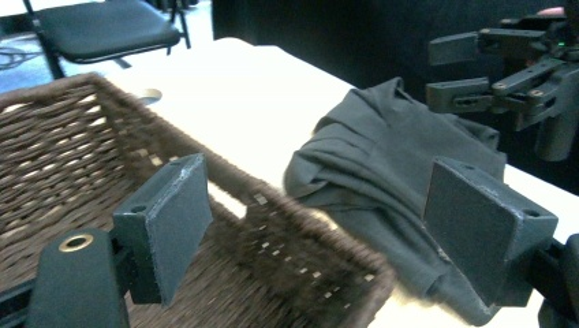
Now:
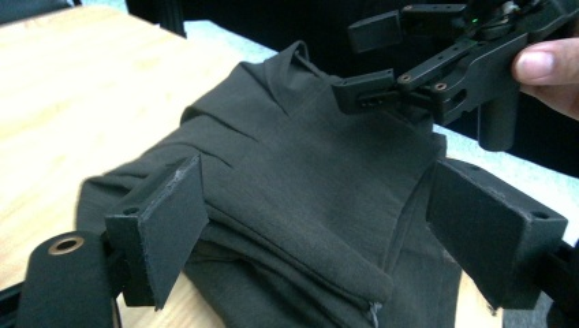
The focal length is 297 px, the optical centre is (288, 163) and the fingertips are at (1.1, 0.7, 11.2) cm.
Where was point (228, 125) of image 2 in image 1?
[354, 130]
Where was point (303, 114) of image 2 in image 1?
[403, 127]
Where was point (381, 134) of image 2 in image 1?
[458, 147]
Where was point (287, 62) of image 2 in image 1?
[392, 91]
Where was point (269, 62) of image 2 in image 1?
[376, 90]
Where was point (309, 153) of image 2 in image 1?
[407, 155]
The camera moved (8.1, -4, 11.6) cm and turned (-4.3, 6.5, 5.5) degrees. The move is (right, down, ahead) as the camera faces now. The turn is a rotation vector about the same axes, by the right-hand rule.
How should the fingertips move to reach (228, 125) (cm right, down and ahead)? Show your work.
Match in image 1: (354, 130)
Lens distortion: small
Without the rotation = (354, 130) rotated by (4.3, -6.5, -5.5) degrees = (315, 103)
Shift in x = 315 − 228 = 87 px
Pixels from centre = 315 − 288 = 27 px
Depth = (focal length × move right − pixels from centre × move ahead) / shift = (297 × 8.1 − 27 × 11.6) / 87 = (2405.7 − 313.2) / 87 = 2092.5 / 87 = 24.1 cm
Right of the camera = (x − centre x) × depth / focal length = (228 − 288) × 24.1 / 297 = -4.9 cm
Down from the camera = (y − centre y) × depth / focal length = (125 − 163) × 24.1 / 297 = -3.1 cm
From the fingertips = (right, down, depth) − fingertips = (-4.9, -3.1, 24.1) − (1.1, 0.7, 11.2) = (-6.0, -3.8, 12.9) cm
Would closing now pinch that exact spot? no
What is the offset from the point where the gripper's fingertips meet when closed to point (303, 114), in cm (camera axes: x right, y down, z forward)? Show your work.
Match in image 1: (403, 127)
Lens distortion: small
Without the rotation = (403, 127) rotated by (4.3, -6.5, -5.5) degrees = (362, 97)
Shift in x = 362 − 303 = 59 px
Pixels from centre = 362 − 288 = 74 px
Depth = (focal length × move right − pixels from centre × move ahead) / shift = (297 × 8.1 − 74 × 11.6) / 59 = (2405.7 − 858.4) / 59 = 1547.3 / 59 = 26.2 cm
Right of the camera = (x − centre x) × depth / focal length = (303 − 288) × 26.2 / 297 = 1.3 cm
Down from the camera = (y − centre y) × depth / focal length = (114 − 163) × 26.2 / 297 = -4.3 cm
From the fingertips = (right, down, depth) − fingertips = (1.3, -4.3, 26.2) − (1.1, 0.7, 11.2) = (0.2, -5.0, 15.0) cm
Would closing now pinch that exact spot? no
